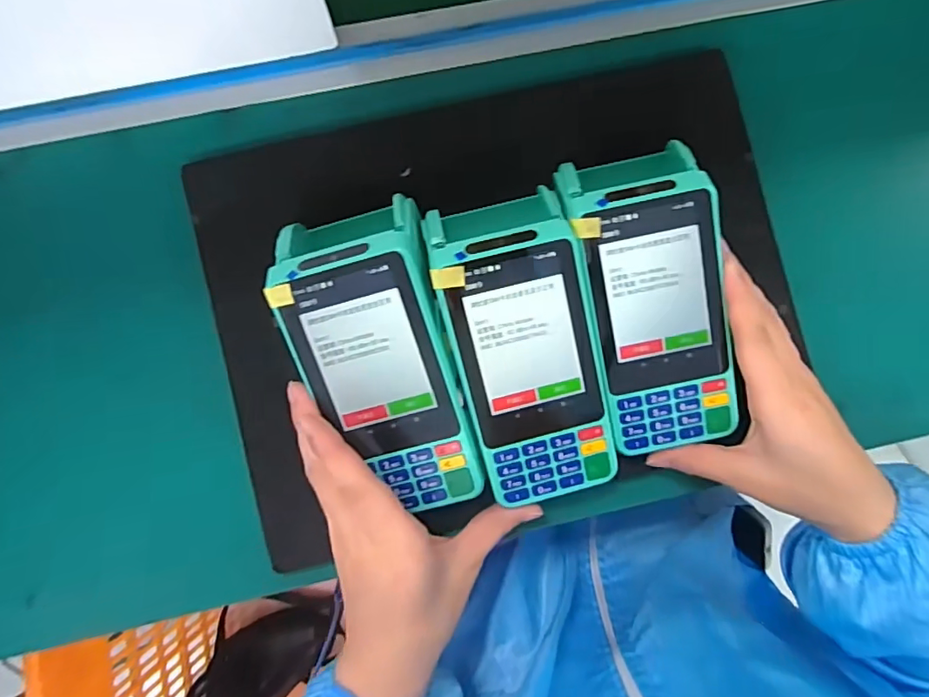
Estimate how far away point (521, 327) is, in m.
0.273
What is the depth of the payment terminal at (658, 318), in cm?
29.9
